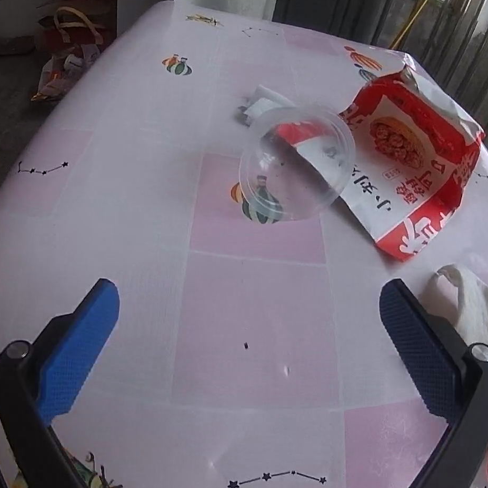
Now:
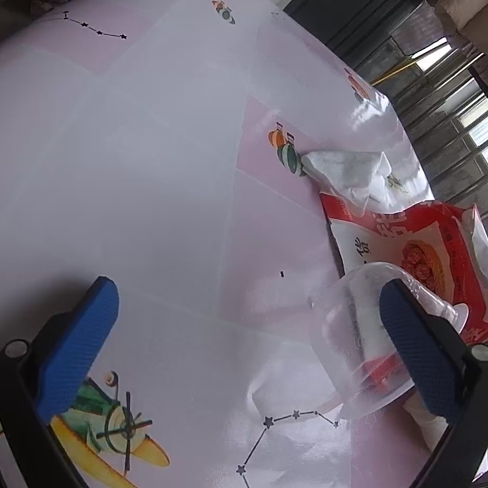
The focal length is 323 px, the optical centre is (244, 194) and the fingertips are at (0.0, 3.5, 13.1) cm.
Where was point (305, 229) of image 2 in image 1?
[278, 285]
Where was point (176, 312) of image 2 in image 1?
[132, 405]
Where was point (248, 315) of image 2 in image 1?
[204, 395]
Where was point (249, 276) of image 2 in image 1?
[203, 359]
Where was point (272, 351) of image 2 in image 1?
[236, 423]
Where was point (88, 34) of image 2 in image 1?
[36, 178]
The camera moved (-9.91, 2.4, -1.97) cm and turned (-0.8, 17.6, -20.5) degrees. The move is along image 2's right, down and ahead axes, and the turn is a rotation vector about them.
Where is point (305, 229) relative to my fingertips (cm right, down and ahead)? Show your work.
Same point in image 1: (278, 285)
Lens distortion: small
Without the rotation = (278, 285) rotated by (0.8, -17.6, 20.5) degrees = (145, 271)
Shift in x = 145 - 305 = -160 px
Pixels from centre = 145 - 244 = -99 px
Depth = (focal length * move right - pixels from centre * move ahead) / shift = (323 * (-9.91) - (-99) * (-1.97)) / (-160) = (-3200.93 - 195.03) / (-160) = -3395.96 / (-160) = 21.2 cm
Right of the camera = (x - centre x) * depth / focal length = (305 - 244) * 21.2 / 323 = 4.0 cm
Down from the camera = (y - centre y) * depth / focal length = (229 - 194) * 21.2 / 323 = 2.3 cm
From the fingertips = (right, down, depth) - fingertips = (4.0, 2.3, 21.2) - (0.0, 3.5, 13.1) = (4.0, -1.2, 8.1) cm
Between the fingers? no
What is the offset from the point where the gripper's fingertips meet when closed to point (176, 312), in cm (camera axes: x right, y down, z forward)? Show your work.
Same point in image 1: (132, 405)
Lens distortion: too large to triangulate
Estimated depth: about 12.4 cm
Right of the camera: about -2.8 cm
Down from the camera: about 4.8 cm
From the fingertips = (right, down, depth) - fingertips = (-2.8, 4.8, 12.4) - (0.0, 3.5, 13.1) = (-2.8, 1.3, -0.7) cm
Between the fingers? maybe
